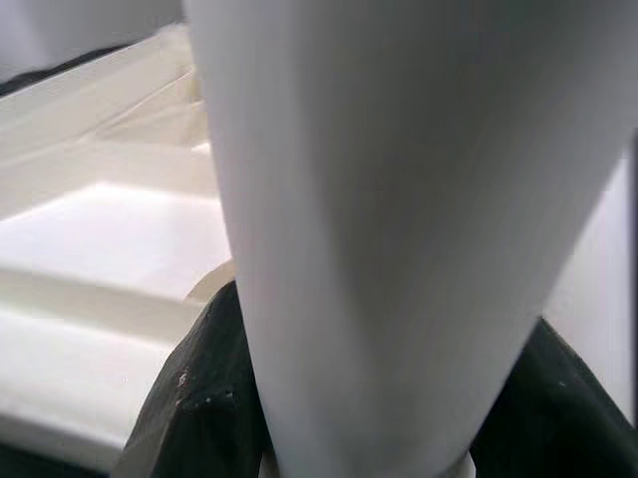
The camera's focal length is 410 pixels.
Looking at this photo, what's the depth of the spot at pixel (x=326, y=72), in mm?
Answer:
Roughly 44 millimetres
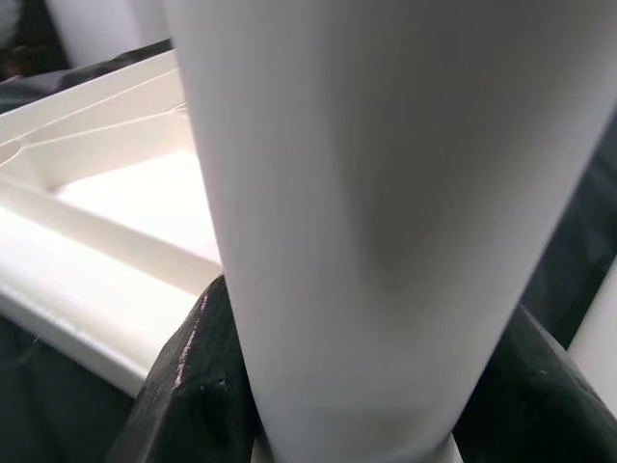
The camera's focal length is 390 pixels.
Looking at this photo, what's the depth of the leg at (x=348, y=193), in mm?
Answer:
Roughly 49 millimetres
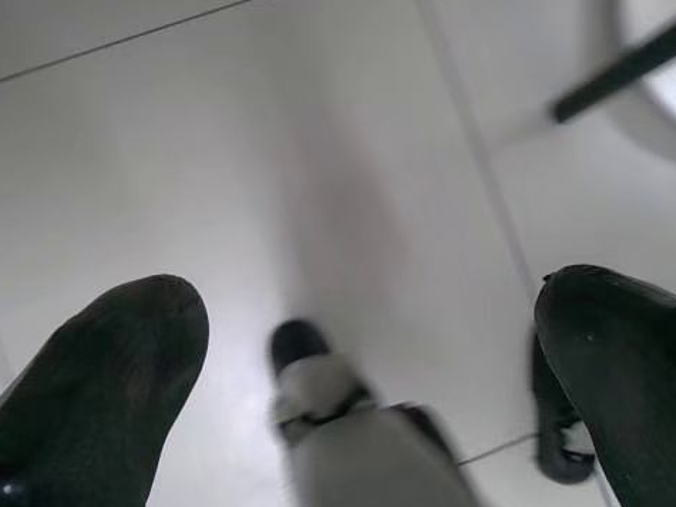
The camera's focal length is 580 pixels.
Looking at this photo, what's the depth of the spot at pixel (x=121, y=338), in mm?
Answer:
Roughly 75 millimetres
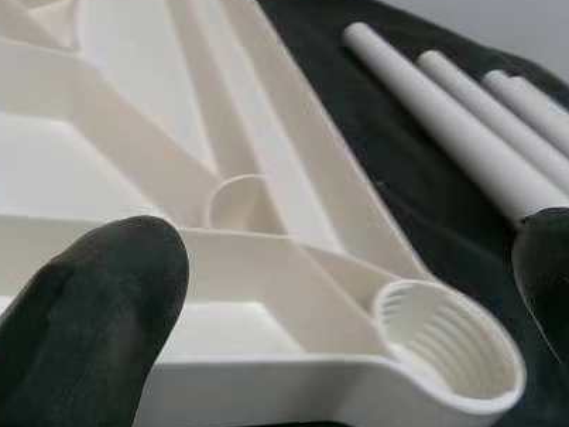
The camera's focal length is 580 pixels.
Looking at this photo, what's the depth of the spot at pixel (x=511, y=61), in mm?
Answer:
Roughly 763 millimetres
